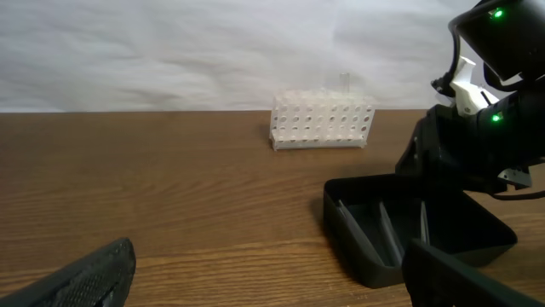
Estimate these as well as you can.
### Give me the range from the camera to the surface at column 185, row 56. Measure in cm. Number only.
55.5

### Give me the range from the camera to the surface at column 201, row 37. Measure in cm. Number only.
54.1

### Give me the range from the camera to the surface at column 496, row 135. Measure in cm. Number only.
23.5

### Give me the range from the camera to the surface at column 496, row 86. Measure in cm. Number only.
23.4

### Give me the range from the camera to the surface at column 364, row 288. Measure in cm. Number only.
27.7

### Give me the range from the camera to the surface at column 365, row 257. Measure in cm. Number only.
26.1

